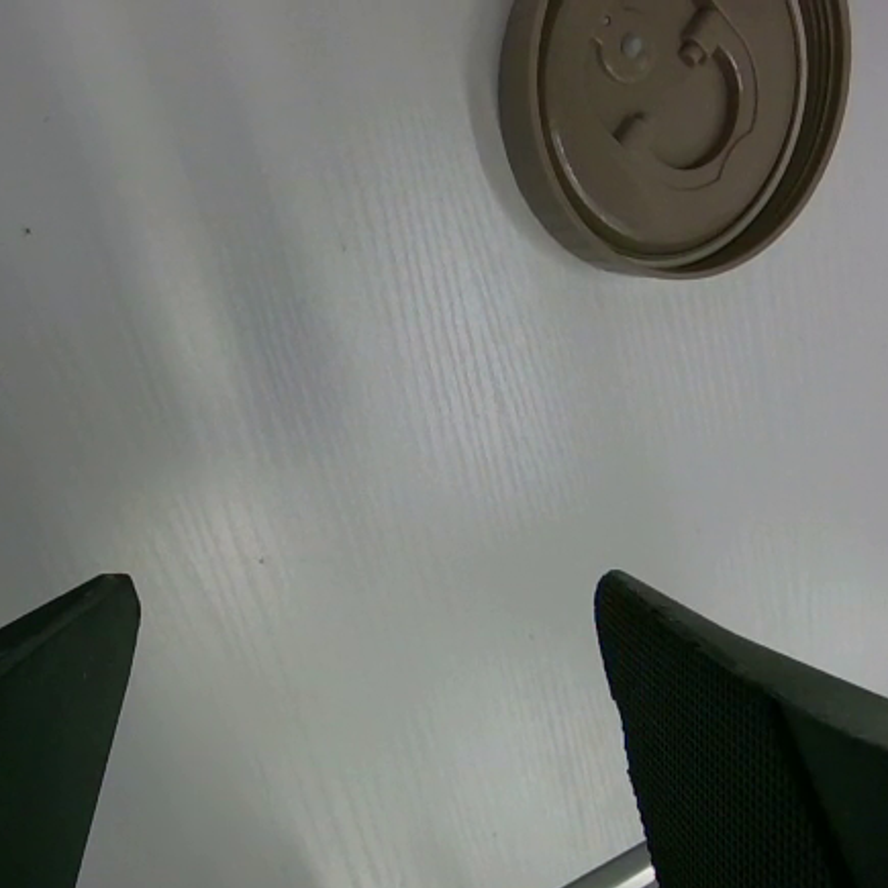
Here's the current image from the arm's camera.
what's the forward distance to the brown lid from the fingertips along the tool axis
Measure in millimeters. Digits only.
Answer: 168
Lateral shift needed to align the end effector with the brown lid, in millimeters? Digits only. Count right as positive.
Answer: +98
